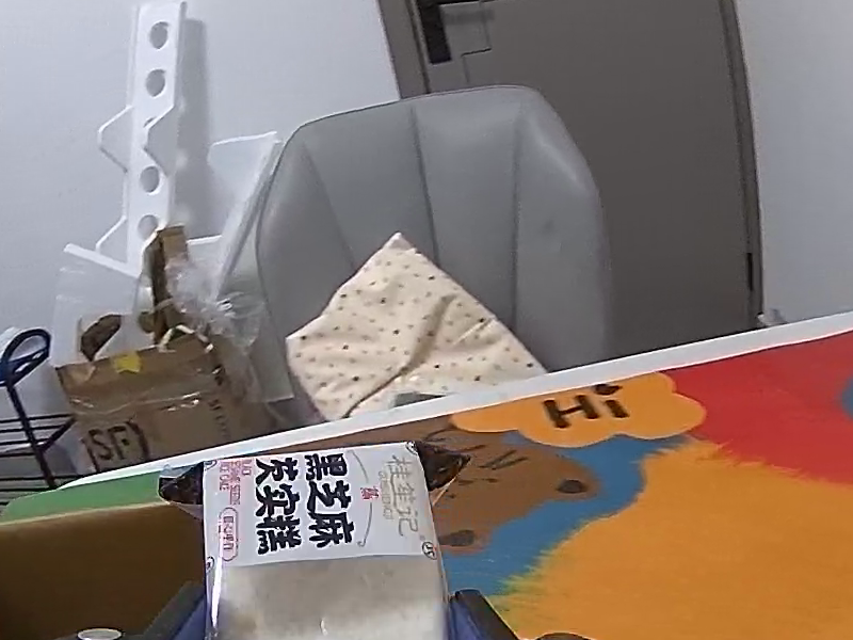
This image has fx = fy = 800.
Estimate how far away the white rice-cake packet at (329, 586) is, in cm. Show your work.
Physical size ~ 4.0 cm
Opposite edges: (209, 598), (442, 575)
Size in the image = sqrt((442 - 209)**2 + (598 - 575)**2) = 234 px
Depth = focal length * physical size / size in the image = 800 * 4.0 / 234 = 13.7 cm
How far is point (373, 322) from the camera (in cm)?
105.2
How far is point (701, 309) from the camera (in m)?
1.993
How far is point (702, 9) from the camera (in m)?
1.641
